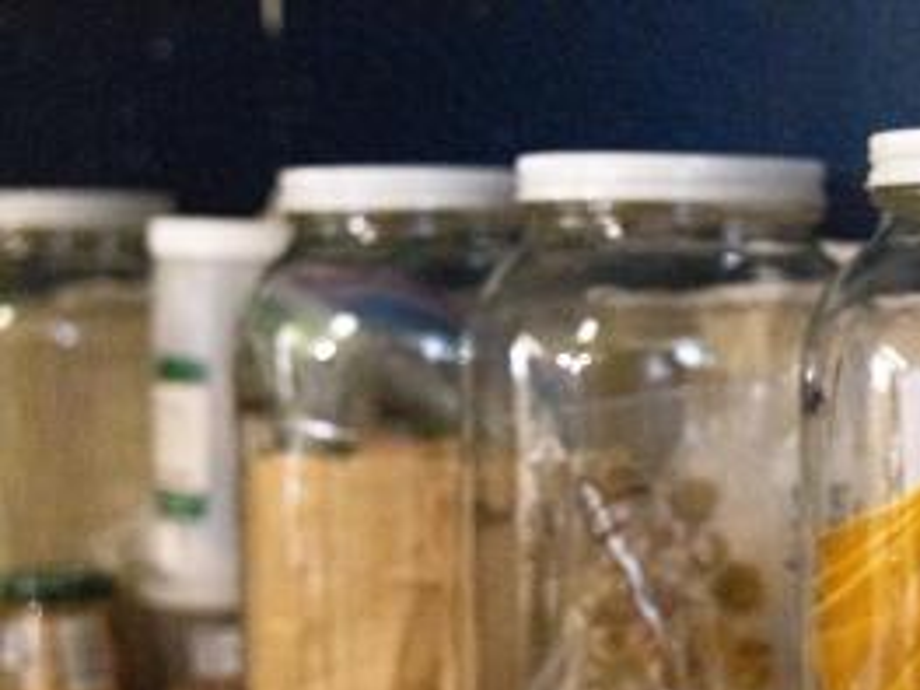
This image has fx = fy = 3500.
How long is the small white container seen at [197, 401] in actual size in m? 0.15 m
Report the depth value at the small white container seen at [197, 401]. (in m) 1.36 m
